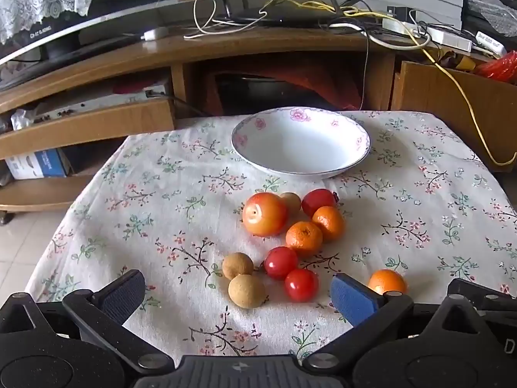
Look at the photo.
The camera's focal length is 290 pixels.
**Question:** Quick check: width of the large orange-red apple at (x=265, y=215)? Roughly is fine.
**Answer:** 45 mm

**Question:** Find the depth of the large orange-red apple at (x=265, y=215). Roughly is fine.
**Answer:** 264 mm

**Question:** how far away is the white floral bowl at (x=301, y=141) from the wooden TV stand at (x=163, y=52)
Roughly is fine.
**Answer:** 260 mm

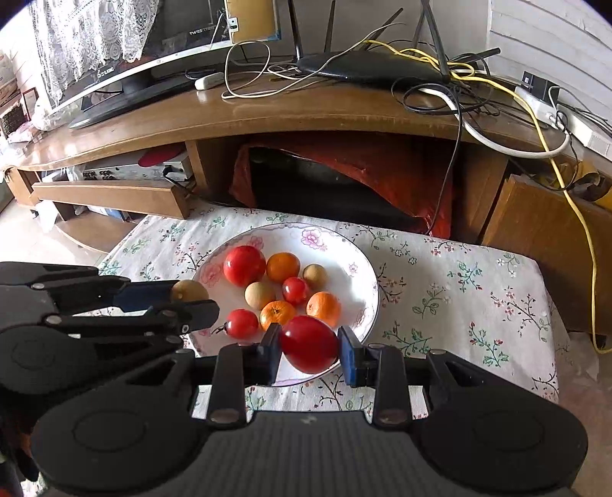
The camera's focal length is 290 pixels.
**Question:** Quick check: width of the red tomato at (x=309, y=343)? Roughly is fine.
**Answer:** 25 mm

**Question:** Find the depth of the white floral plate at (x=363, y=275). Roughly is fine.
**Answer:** 270 mm

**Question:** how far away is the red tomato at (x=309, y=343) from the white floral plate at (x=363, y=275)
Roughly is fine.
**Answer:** 154 mm

